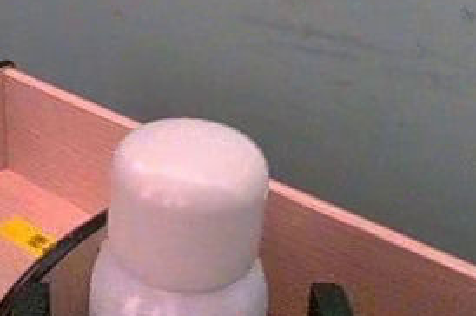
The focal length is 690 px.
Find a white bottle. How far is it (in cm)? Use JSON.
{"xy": [178, 296], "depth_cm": 14.9}
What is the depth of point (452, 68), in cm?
27.8
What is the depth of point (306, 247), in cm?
23.7
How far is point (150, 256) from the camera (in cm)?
14.6
